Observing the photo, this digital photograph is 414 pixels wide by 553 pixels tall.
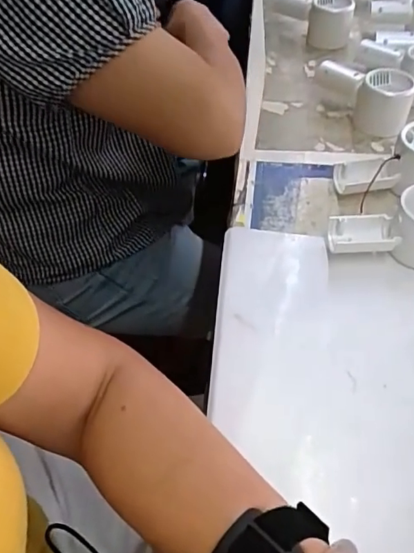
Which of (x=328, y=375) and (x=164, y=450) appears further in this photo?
(x=328, y=375)

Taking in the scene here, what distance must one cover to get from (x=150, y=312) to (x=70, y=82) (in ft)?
1.139

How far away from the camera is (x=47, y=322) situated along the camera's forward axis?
0.308m

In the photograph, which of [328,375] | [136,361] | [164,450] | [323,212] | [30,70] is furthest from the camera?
[323,212]

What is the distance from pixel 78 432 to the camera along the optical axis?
1.061 feet

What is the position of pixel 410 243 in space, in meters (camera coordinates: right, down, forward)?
(0.180, -0.029, 0.446)

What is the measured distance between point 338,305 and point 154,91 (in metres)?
0.246

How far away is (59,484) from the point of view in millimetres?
466

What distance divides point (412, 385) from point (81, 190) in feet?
1.394

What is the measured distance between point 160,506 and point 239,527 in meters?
0.054

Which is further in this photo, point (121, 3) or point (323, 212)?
point (323, 212)

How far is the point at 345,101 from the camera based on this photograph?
1.954 ft

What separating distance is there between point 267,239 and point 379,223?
0.333ft

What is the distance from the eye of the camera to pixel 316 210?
0.493 m

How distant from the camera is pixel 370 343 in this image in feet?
1.292

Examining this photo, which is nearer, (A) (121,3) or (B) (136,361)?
(B) (136,361)

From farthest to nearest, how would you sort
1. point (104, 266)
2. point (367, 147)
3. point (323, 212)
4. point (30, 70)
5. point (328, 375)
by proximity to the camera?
point (104, 266) > point (367, 147) > point (323, 212) > point (30, 70) > point (328, 375)

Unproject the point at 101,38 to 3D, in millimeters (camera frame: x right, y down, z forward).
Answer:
(-88, -198, 414)

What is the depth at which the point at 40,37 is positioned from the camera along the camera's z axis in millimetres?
412

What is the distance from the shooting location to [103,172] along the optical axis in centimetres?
60.3

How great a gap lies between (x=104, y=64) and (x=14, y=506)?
34.4cm

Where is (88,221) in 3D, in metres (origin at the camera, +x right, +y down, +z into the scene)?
(-0.152, -0.070, 0.633)

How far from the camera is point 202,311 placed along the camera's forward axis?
698 mm
